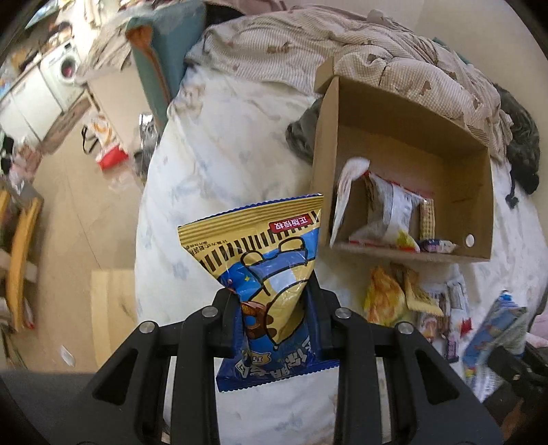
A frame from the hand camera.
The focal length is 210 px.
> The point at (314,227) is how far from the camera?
Approximately 0.109 m.
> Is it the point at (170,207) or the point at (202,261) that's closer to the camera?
The point at (202,261).
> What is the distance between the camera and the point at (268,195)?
Approximately 0.292 m.
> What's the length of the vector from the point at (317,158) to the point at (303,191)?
Approximately 0.059 m.
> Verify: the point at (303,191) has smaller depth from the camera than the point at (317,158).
No.
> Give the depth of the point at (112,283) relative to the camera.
Approximately 0.503 m.
